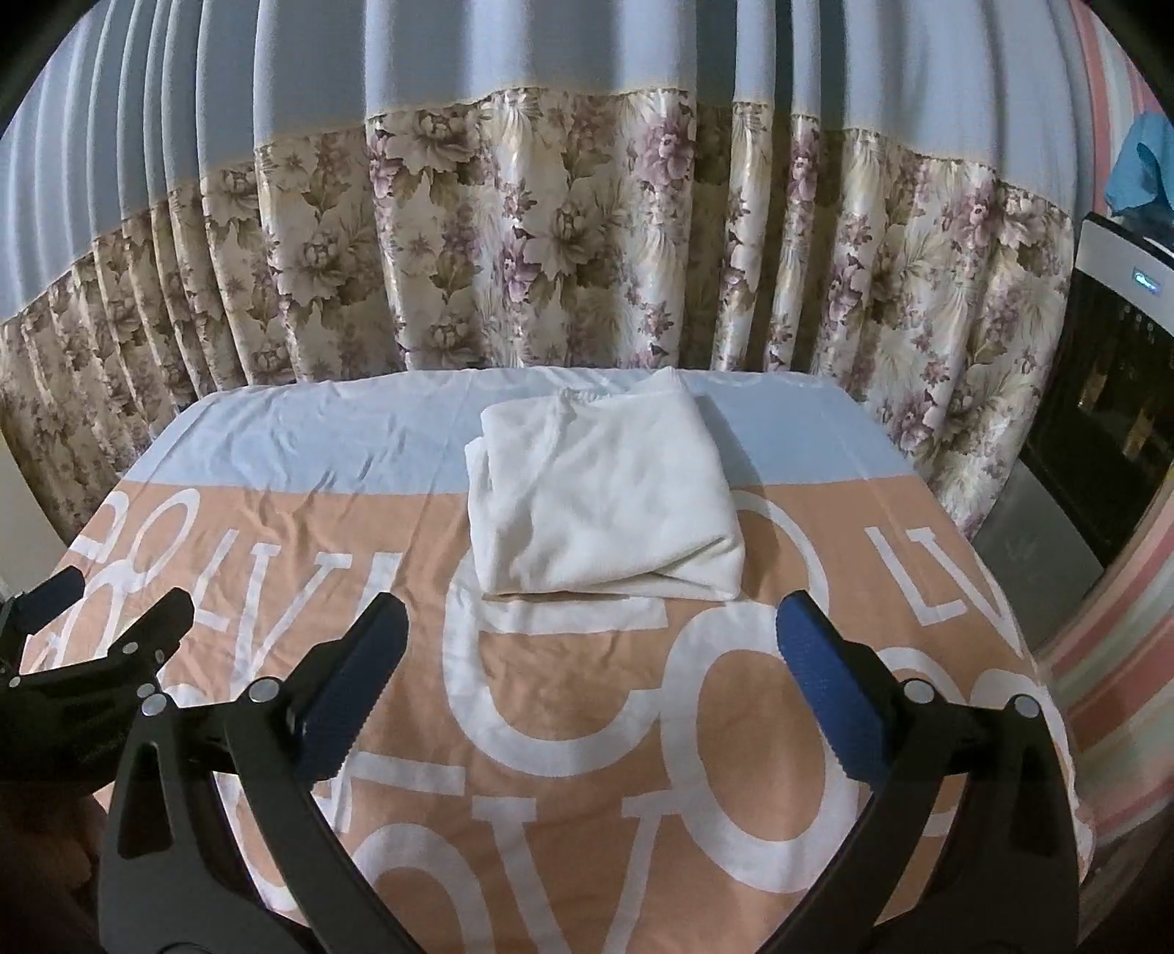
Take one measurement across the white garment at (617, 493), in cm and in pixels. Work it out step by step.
True size ≈ 19.2 cm
Edges: (468, 510), (726, 481)
Size in pixels = √((726 − 468)² + (510 − 481)²) = 260 px
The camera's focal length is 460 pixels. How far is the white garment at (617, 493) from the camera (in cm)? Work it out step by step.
Depth = focal length × true size / size in pixels = 460 × 19.2 / 260 = 34.0 cm
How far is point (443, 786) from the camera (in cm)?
19.3
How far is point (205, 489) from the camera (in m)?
0.385
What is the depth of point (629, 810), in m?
0.187
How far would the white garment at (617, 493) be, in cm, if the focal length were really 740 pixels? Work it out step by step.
Depth = focal length × true size / size in pixels = 740 × 19.2 / 260 = 54.6 cm
